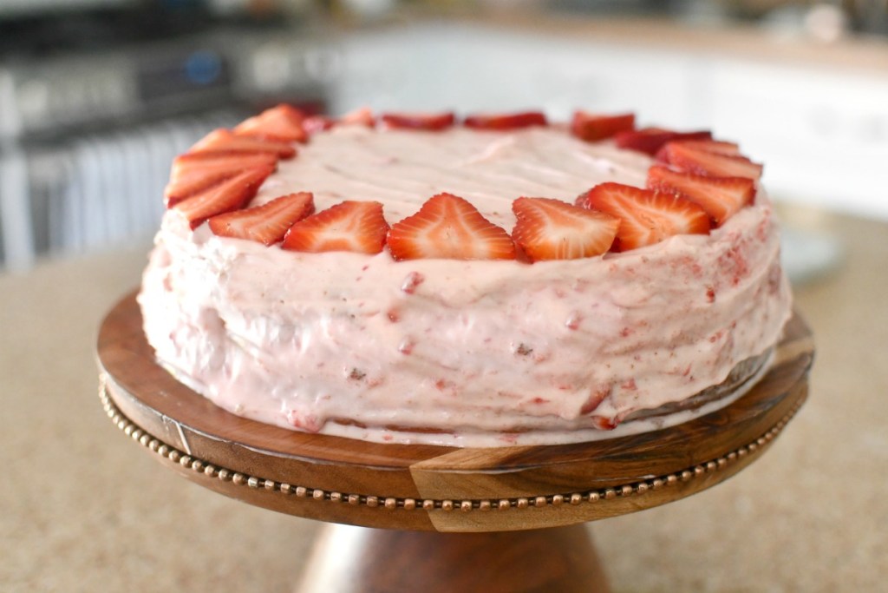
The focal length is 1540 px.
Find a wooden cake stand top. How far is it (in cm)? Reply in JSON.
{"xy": [439, 471], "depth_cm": 51.8}
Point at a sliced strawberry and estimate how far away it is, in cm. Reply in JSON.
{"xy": [449, 233], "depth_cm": 55.4}
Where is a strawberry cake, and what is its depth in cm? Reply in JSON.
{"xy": [463, 274], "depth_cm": 54.2}
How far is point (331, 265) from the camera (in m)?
0.551
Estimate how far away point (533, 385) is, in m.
0.545
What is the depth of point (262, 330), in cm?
56.1
